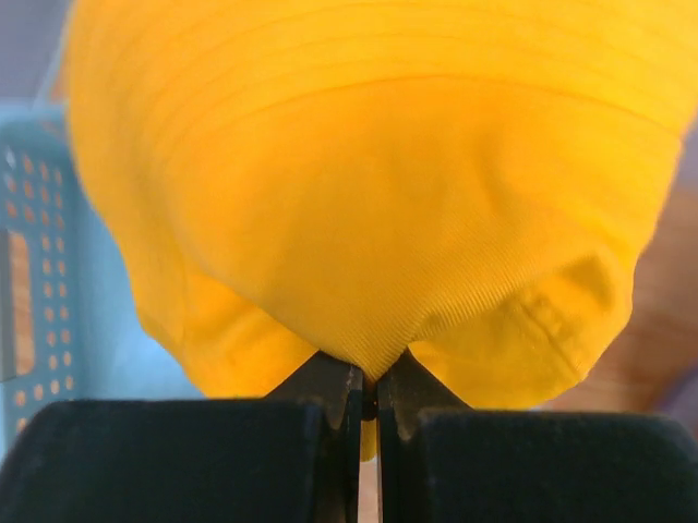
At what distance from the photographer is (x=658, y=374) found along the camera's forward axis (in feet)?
1.20

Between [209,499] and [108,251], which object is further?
[108,251]

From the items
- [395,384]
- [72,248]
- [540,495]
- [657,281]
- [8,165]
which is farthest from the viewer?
[657,281]

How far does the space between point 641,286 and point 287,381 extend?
0.38m

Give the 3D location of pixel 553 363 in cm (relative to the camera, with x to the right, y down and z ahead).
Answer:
(5.6, 2.8, 12.5)

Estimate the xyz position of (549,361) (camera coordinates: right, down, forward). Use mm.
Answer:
(55, 27, 125)

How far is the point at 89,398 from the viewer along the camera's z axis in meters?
0.32

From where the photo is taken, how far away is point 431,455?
0.112ft

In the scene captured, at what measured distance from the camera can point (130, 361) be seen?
327 millimetres

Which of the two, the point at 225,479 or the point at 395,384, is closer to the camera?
the point at 225,479

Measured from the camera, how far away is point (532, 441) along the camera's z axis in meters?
0.03

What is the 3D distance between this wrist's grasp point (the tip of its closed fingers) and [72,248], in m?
0.25

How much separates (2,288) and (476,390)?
0.807ft

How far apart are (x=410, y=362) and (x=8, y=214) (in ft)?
0.84

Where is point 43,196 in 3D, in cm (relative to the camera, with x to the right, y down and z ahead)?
(-18.2, -3.9, 28.9)

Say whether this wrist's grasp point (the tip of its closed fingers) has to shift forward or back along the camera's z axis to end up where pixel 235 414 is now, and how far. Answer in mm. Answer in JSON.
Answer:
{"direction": "back", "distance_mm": 114}

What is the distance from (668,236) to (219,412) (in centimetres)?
43.7

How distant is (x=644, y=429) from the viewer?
0.03 metres

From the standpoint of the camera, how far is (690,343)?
370mm

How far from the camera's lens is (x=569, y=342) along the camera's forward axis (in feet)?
0.40

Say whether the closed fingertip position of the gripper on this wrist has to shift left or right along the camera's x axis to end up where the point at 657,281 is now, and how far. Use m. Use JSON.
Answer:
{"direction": "right", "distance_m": 0.246}

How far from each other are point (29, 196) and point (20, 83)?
12.6 cm

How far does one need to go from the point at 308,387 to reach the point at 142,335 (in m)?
0.28

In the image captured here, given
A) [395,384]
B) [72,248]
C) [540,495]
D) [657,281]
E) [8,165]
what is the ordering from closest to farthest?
[540,495], [395,384], [8,165], [72,248], [657,281]

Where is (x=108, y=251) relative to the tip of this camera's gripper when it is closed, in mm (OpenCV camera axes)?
(-172, -27, 181)

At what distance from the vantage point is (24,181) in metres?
0.27

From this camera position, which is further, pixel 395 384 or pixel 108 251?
pixel 108 251
